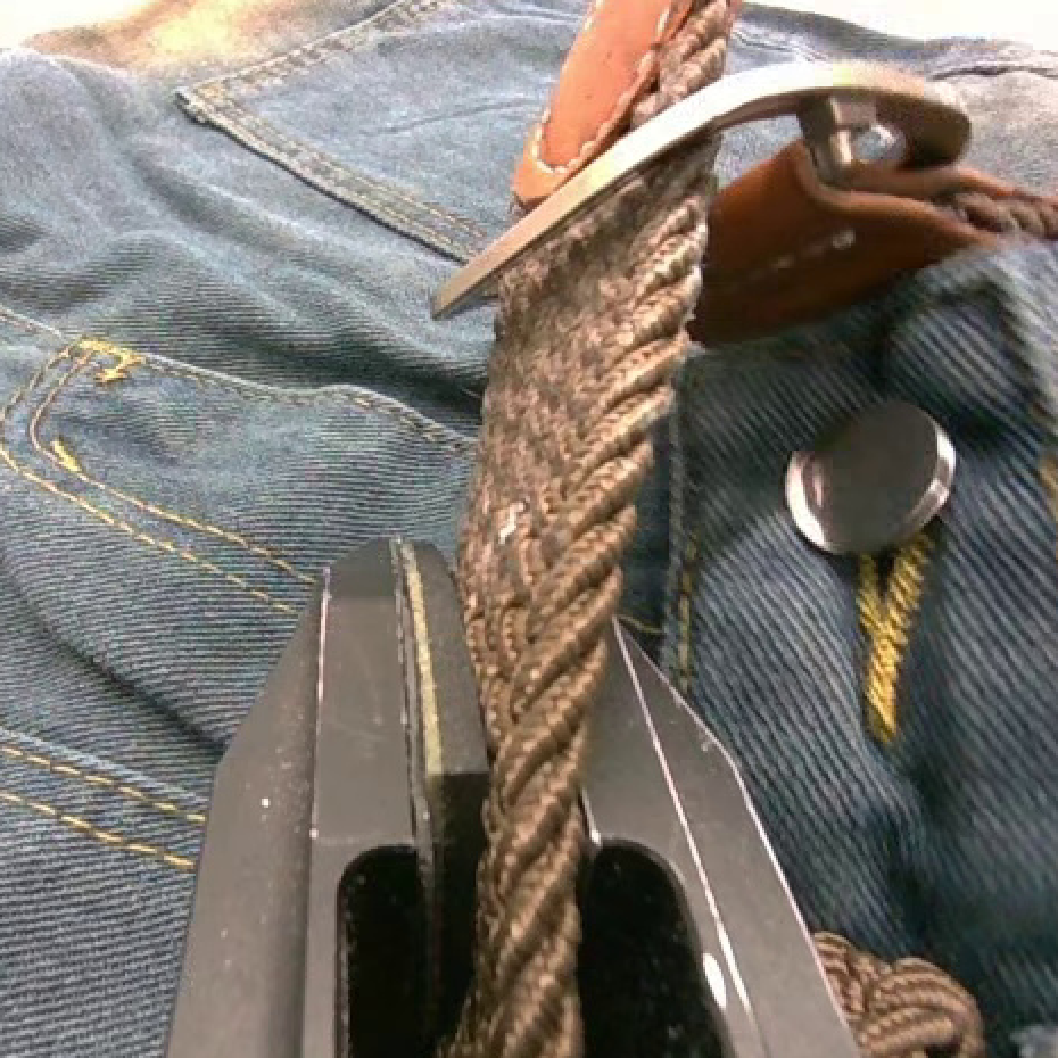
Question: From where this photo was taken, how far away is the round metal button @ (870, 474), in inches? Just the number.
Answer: 3.4

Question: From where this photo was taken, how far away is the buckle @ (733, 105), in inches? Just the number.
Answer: 2.6

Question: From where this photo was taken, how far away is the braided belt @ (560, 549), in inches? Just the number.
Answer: 2.5

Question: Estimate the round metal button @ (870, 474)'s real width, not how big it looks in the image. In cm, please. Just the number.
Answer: 1.6

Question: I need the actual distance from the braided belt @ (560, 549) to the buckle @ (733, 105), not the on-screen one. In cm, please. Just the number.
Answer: 3.7

